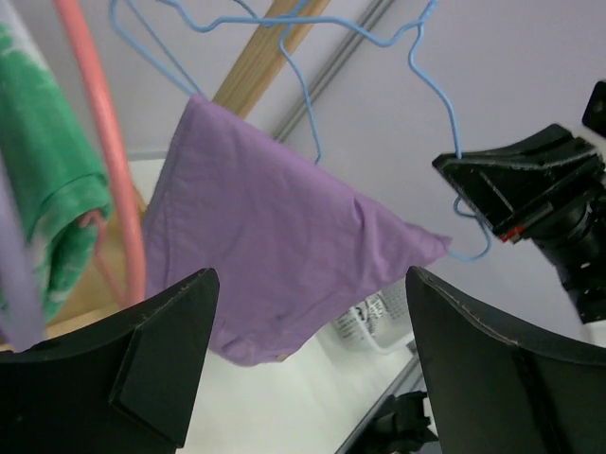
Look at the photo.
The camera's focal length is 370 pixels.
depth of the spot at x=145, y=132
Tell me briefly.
Looking through the camera, the spot at x=145, y=132 is about 77.7 cm away.
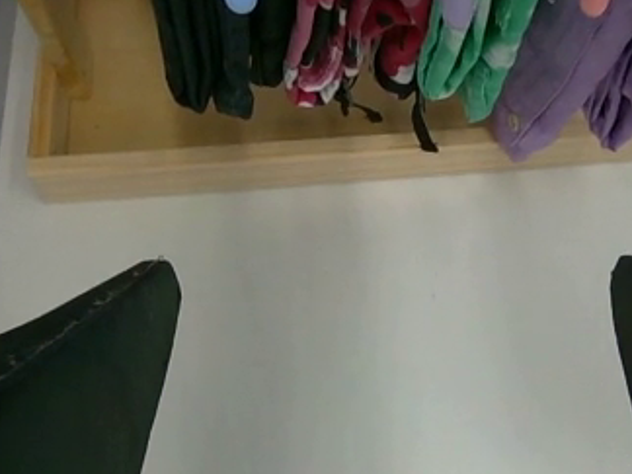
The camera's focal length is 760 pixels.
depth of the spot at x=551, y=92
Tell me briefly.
Looking through the camera, the spot at x=551, y=92 is about 49.2 cm away.
